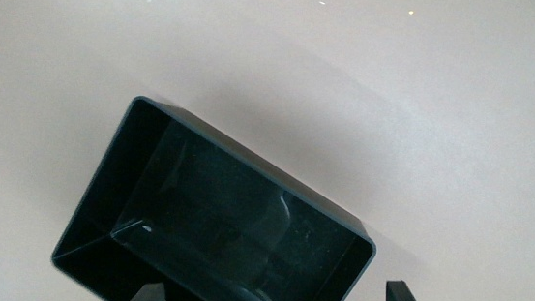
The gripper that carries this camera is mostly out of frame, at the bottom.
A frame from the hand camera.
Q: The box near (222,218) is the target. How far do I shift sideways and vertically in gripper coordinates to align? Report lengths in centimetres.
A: left 9.8 / down 7.7
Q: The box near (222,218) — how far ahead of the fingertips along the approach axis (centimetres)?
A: 36.2
